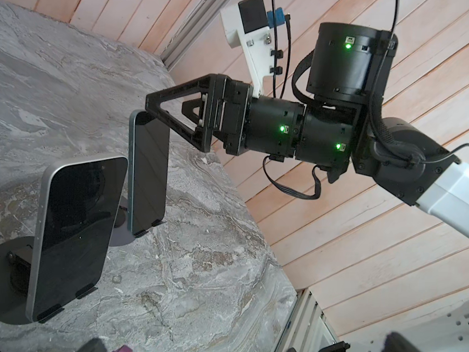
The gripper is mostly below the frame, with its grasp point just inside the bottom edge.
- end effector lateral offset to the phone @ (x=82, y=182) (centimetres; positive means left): 12.1
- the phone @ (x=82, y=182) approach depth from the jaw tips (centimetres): 12.6
